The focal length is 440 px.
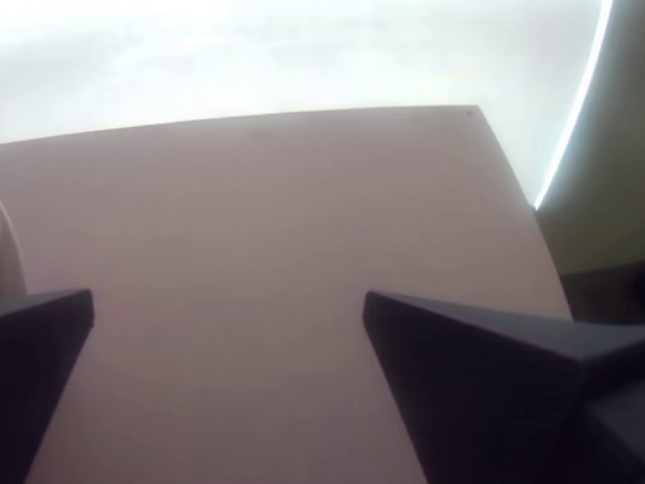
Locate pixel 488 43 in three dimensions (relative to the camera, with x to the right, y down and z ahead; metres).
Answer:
(0.291, -0.314, 0.639)

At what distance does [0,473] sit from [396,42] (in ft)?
2.296

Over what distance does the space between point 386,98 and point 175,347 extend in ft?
1.764

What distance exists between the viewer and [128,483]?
11.54 inches

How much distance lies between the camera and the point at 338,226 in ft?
1.499

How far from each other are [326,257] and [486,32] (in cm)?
48.1

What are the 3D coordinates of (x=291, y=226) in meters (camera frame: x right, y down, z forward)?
(-0.032, -0.016, 0.457)

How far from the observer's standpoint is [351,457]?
0.318m

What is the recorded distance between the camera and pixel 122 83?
63.9 centimetres

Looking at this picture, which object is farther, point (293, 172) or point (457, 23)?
point (457, 23)

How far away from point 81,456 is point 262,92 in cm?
59.0

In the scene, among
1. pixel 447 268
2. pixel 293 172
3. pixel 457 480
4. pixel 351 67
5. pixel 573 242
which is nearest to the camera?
pixel 457 480

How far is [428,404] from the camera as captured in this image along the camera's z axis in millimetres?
85

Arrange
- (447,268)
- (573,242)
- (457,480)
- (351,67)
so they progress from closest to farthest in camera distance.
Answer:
(457,480) < (447,268) < (351,67) < (573,242)

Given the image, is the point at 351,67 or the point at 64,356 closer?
the point at 64,356

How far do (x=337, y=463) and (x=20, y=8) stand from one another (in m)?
0.752

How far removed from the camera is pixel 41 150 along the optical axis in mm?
543

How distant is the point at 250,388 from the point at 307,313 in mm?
86

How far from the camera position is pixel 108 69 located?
614 millimetres

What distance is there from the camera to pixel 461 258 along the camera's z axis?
0.431m

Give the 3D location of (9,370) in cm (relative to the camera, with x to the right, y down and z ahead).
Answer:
(-5.4, 2.5, 6.1)

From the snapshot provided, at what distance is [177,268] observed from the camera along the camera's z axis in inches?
16.70

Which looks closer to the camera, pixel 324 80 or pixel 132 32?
pixel 132 32
